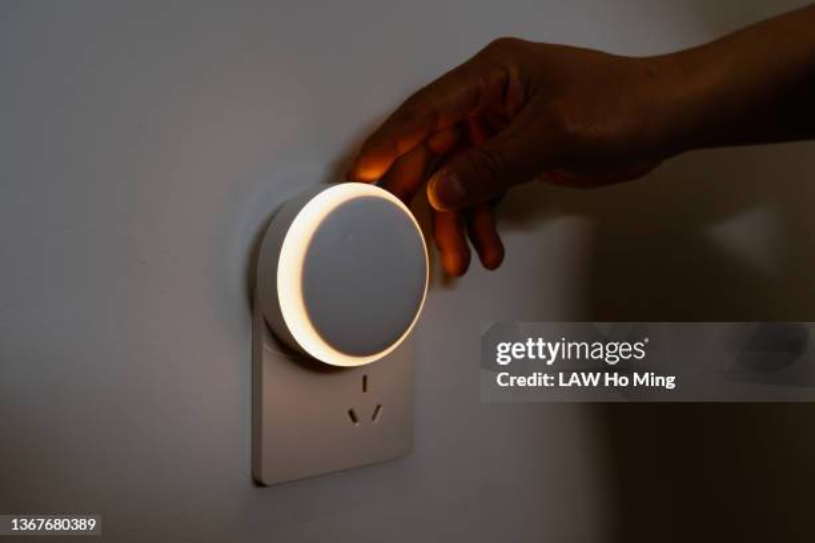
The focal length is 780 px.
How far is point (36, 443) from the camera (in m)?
0.320
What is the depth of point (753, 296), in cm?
50.8
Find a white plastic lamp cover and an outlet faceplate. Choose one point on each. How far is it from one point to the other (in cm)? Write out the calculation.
White plastic lamp cover: pixel (342, 273), depth: about 32.8 cm
Outlet faceplate: pixel (325, 410), depth: about 36.6 cm
Difference in the image plane: about 6.6 cm
Depth difference = 36.6 - 32.8 = 3.8 cm
Total distance = sqrt(difference in the image plane^2 + depth difference^2) = sqrt(6.6^2 + 3.8^2) = 7.6 cm
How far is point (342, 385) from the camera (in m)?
0.371
